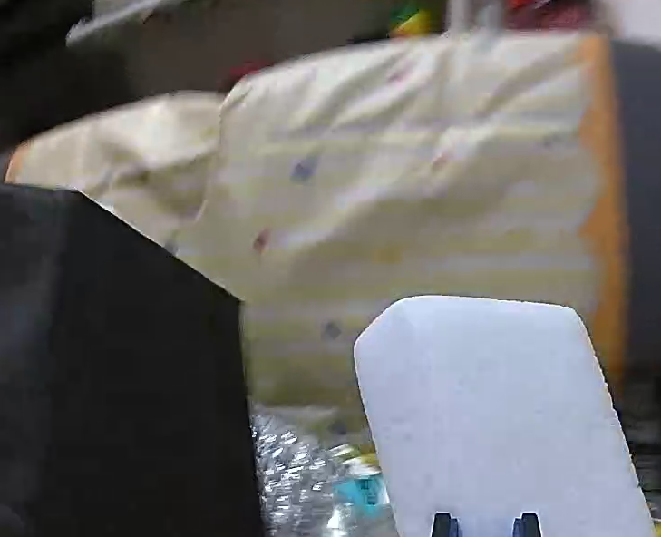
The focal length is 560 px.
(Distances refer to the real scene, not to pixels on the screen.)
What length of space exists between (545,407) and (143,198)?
1.385ft

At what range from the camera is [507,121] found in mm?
387

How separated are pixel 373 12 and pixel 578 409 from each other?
0.847 metres

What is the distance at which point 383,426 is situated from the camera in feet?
0.440

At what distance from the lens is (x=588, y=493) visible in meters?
0.114

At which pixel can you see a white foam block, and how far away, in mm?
(505,431), 120 mm

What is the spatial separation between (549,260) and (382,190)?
5.09 inches

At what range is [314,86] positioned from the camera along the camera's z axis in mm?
434

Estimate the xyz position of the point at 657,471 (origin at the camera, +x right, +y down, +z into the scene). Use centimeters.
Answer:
(26.1, 15.9, 37.2)

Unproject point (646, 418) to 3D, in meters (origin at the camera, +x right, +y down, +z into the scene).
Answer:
(0.249, 0.114, 0.381)

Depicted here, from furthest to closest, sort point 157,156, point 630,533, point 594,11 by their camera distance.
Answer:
1. point 594,11
2. point 157,156
3. point 630,533

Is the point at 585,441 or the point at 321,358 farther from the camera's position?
the point at 321,358

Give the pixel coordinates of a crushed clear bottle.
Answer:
(315, 503)

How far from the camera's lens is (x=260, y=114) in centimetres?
43.7

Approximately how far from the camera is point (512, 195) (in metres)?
0.379

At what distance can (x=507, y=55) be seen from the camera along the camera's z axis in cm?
40.1

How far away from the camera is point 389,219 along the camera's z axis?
40.1 centimetres

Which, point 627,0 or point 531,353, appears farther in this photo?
point 627,0

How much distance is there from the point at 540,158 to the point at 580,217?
0.051m
